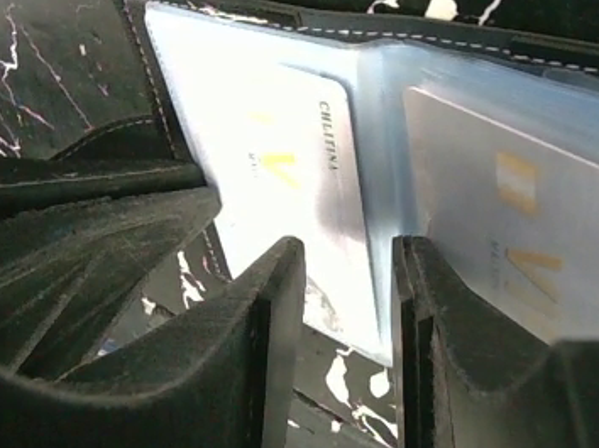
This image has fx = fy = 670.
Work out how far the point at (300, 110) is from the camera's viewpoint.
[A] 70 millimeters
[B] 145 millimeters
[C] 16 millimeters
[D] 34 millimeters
B

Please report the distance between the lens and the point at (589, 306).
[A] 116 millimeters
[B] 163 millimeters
A

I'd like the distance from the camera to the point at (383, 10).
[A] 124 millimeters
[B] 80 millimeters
A

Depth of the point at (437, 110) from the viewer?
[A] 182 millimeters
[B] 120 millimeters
B

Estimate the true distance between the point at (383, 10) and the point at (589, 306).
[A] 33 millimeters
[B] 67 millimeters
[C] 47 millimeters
B

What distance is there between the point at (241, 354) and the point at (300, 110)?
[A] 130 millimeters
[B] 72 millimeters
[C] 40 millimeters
B

